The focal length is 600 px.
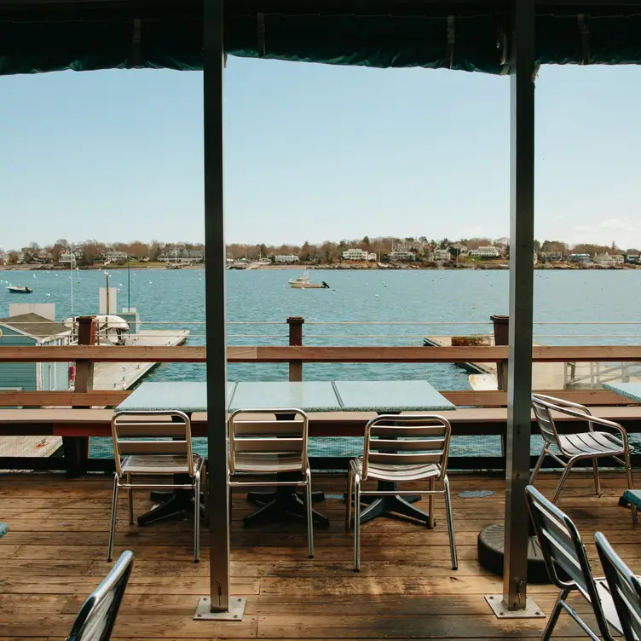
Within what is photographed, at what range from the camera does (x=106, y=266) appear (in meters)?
23.6

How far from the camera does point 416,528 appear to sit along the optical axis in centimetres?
317

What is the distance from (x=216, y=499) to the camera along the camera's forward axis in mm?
2273

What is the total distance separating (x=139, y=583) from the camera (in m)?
2.54

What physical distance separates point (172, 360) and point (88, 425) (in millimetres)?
775

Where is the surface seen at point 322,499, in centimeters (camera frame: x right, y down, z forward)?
(1, 106, 352)

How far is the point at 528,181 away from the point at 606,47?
86 centimetres

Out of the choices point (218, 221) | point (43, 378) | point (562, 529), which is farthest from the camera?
point (43, 378)

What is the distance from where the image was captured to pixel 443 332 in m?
37.1

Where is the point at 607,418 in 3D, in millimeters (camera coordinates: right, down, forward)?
(1841, 626, 3834)

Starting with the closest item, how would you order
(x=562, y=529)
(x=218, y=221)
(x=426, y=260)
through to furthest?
(x=562, y=529) < (x=218, y=221) < (x=426, y=260)

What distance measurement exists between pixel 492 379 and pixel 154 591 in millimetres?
12308

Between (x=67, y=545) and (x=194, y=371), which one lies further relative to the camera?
(x=194, y=371)

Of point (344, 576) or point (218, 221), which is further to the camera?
point (344, 576)

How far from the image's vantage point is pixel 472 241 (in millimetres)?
33531

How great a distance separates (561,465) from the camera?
165 inches

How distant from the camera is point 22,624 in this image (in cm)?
221

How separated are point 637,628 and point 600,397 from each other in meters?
3.37

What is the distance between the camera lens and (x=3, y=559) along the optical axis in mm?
2756

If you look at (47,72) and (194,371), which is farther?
(194,371)

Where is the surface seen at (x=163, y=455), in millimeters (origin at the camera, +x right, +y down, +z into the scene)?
(-755, 649, 2869)

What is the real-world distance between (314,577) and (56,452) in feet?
10.4

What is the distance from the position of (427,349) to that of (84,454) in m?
2.43
